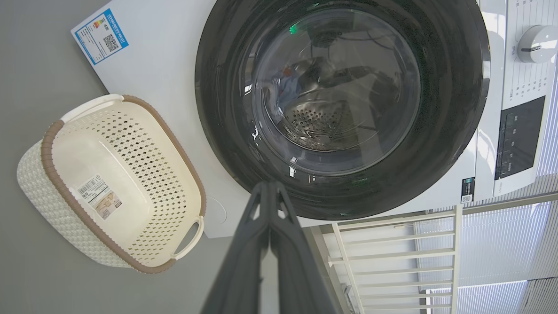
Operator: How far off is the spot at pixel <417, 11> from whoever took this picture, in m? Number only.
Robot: 0.292
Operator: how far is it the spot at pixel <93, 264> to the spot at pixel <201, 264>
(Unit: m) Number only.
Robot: 0.292
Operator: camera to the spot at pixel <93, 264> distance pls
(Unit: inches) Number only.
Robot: 14.8
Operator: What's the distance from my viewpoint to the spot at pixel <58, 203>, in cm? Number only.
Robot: 28.0
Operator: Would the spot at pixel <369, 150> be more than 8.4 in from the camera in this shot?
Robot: yes
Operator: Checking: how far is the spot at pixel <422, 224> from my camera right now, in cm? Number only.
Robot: 142.5
